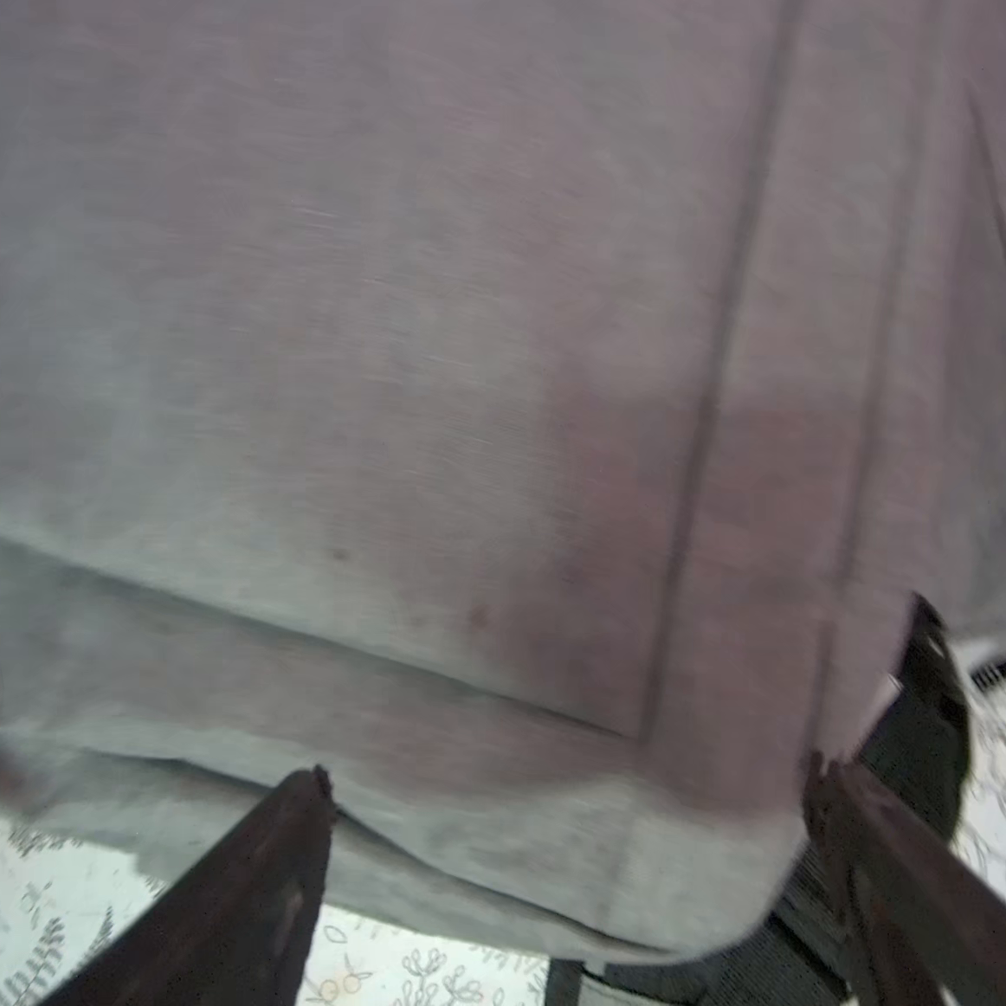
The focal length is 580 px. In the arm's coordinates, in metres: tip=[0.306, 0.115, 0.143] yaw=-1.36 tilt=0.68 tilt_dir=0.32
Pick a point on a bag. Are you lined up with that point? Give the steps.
Bag: at (412, 380)
Spot straight below the gripper: (586, 772)
Gap right in the image ~ -0.039 m
Gap up in the image ~ 0.077 m
Image right, in the arm's axes = (cos(yaw), sin(yaw)) = (cos(-1.36), sin(-1.36)) = (0.209, -0.978)
Image up, in the arm's axes = (-sin(yaw), cos(yaw)) = (0.978, 0.209)
Move = gap right * image right + gap up * image up = -0.039 * (0.209, -0.978) + 0.077 * (0.978, 0.209) = (0.067, 0.054) m
Target = tip + move = (0.306, 0.115) + (0.067, 0.054) = (0.373, 0.169) m
Distance to move = sqrt(0.067**2 + 0.054**2) = 0.086 m
Lined up (within 0.02 m)? 0.086 >= 0.02, so no
